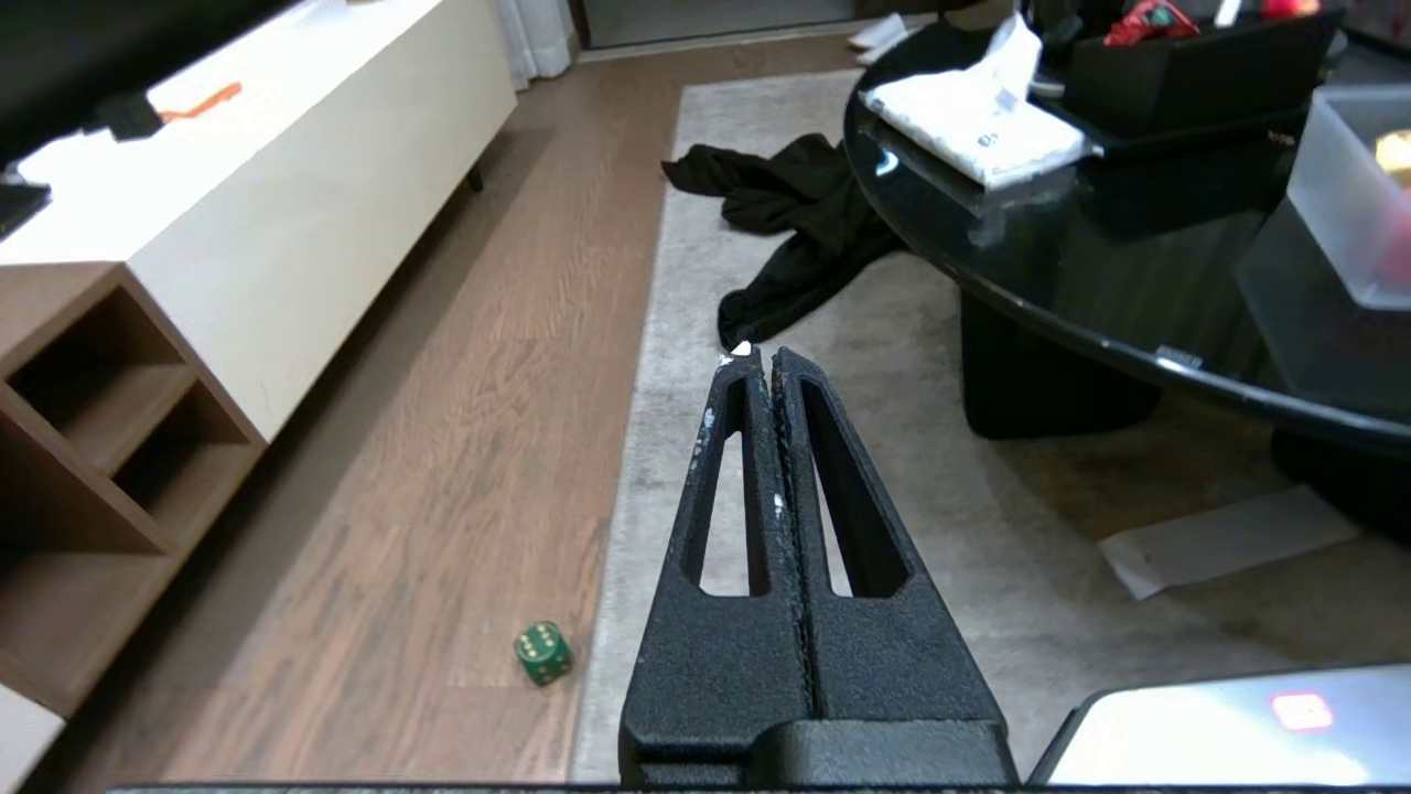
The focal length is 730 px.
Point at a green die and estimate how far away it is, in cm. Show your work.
Position in the image: (541, 651)
Edges: (528, 627), (558, 678)
Apparent size = sqrt((558 - 528)^2 + (678 - 627)^2) = 59 px
Actual size ≈ 6.4 cm
Depth = focal length * actual size / apparent size = 730 * 6.4 / 59 = 79.2 cm
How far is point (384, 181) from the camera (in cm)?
122.7
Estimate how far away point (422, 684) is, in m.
0.809
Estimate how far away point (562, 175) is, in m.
1.687
